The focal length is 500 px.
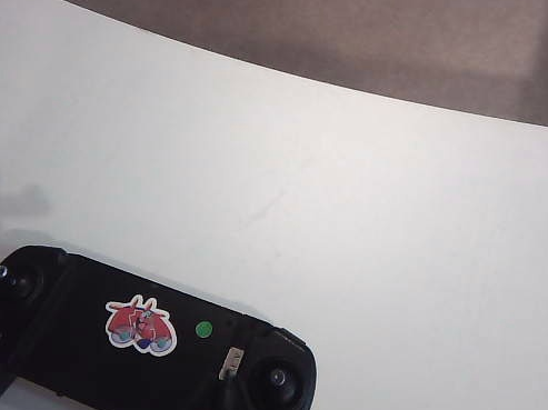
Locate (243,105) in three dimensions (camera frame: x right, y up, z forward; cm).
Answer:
(-2.4, 7.9, 39.9)

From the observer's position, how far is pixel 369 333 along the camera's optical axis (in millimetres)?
328

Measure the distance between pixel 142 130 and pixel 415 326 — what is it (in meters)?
0.24

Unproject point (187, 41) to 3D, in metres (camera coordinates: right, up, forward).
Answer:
(-0.221, 0.418, 1.290)

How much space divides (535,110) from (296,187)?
99.9 centimetres

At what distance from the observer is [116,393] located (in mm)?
291

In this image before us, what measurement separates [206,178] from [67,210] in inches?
4.05

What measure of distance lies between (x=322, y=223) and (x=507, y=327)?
5.33 inches

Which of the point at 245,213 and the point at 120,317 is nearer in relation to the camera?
the point at 120,317

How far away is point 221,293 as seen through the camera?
13.45 inches

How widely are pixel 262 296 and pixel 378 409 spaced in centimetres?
10.0

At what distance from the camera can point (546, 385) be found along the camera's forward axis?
1.021 ft

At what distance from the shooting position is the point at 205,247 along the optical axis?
1.164ft

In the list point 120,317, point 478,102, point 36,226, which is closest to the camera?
point 120,317

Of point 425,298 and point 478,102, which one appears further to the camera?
point 478,102

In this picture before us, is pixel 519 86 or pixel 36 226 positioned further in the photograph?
pixel 519 86

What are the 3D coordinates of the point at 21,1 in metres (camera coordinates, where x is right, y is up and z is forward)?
(-0.220, 0.178, 0.441)

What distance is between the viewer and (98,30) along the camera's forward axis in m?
0.43

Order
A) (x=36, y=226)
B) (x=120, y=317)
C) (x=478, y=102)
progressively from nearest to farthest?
(x=120, y=317) → (x=36, y=226) → (x=478, y=102)

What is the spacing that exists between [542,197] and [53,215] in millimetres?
349

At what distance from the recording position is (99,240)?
0.36m

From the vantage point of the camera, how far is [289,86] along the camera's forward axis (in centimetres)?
40.5

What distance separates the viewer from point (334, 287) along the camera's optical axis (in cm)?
34.1
